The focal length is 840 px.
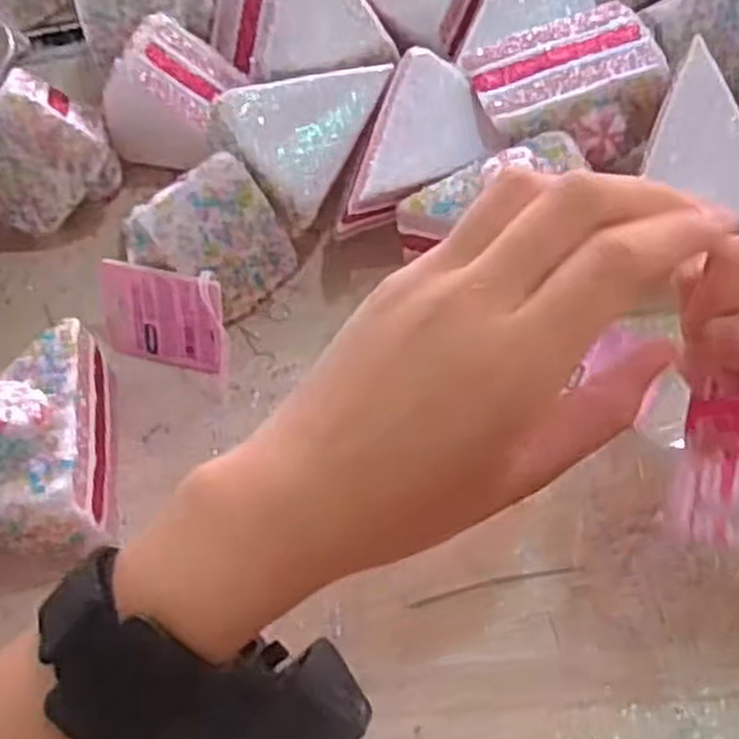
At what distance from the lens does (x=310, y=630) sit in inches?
12.83

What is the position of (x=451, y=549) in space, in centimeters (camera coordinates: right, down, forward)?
(3.4, 7.3, 33.9)

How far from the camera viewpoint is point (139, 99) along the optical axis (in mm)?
437

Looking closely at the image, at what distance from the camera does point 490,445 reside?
0.216 m

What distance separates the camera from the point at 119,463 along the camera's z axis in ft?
1.240

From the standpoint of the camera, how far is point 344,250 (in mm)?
424

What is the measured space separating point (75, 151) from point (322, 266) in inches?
4.93

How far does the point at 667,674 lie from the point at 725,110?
234 millimetres

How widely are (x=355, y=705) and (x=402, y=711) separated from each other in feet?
0.169

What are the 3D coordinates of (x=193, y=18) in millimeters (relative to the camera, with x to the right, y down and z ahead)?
(-95, -195, 483)

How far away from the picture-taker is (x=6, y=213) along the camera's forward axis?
43.5 cm

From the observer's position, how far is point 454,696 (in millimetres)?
308

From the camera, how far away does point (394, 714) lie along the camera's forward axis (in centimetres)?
30.8

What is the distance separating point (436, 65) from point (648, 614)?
0.842 feet

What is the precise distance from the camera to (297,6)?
43.3 centimetres

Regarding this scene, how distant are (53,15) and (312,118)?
0.822ft

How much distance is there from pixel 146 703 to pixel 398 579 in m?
0.118

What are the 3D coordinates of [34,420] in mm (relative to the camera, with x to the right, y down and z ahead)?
(-122, 19, 329)
